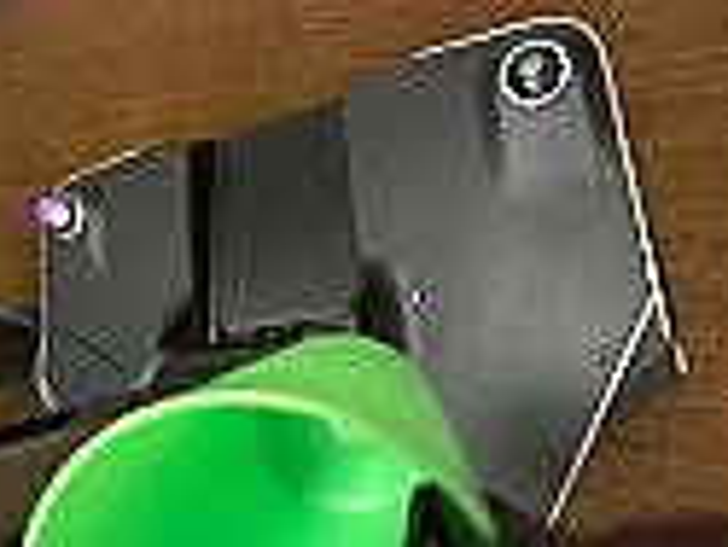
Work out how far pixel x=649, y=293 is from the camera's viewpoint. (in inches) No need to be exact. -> About 15 in
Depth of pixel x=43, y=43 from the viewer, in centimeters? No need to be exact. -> About 88 cm
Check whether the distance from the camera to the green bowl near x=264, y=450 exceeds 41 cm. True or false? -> False
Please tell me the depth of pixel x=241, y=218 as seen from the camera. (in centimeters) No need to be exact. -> About 59 cm
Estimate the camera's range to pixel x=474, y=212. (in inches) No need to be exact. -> About 17 in
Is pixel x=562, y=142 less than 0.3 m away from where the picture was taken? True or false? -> False
